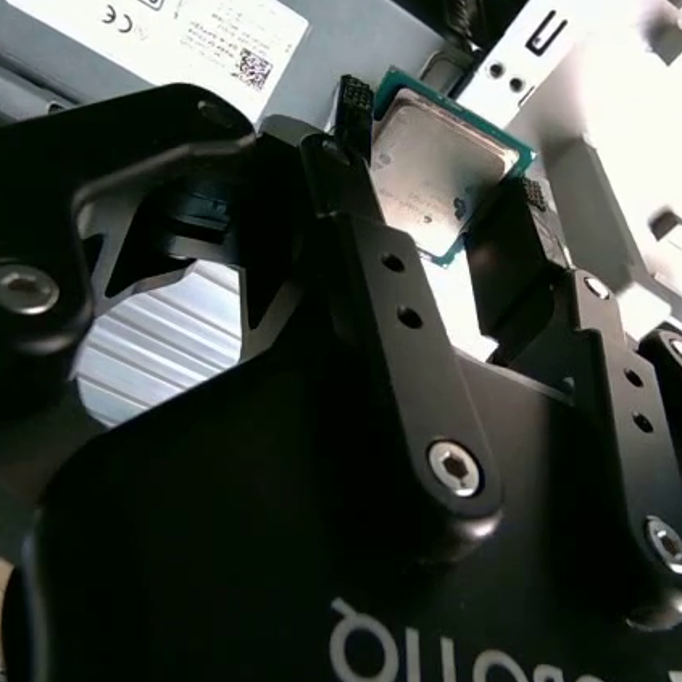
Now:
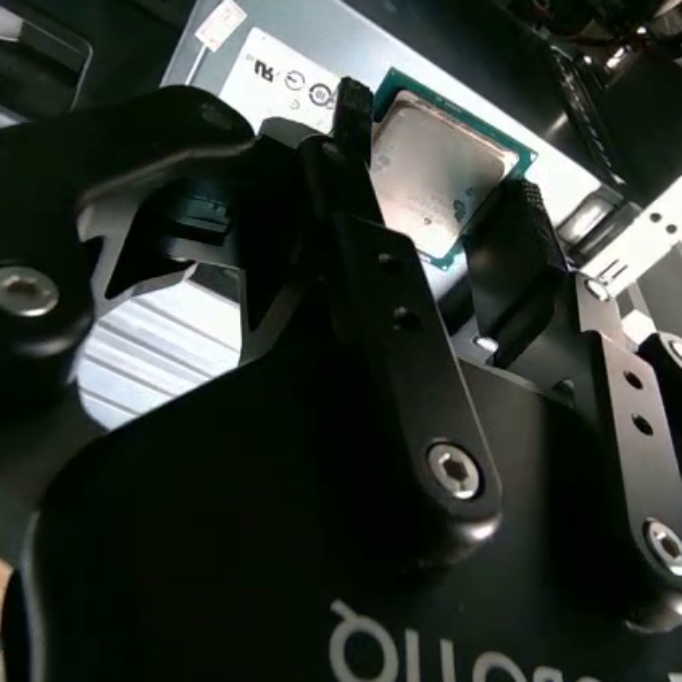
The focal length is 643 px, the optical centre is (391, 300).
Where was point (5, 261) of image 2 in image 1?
on the gripper
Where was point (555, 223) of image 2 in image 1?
hidden
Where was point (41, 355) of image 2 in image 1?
on the gripper
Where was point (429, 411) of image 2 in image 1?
on the gripper
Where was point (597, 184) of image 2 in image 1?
[434, 38]
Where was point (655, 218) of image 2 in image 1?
[489, 67]
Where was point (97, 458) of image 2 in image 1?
on the gripper
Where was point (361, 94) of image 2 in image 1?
on the gripper
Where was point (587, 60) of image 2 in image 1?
out of view
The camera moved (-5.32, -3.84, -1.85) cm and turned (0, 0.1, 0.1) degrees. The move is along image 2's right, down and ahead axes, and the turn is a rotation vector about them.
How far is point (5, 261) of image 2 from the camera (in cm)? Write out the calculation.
Match in image 1: it moves with the camera, so can't triangulate
Depth by eye ≈ 6.7 cm
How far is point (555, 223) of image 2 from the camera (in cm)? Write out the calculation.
Match in image 1: hidden, so can't triangulate
Depth by eye ≈ 21.0 cm
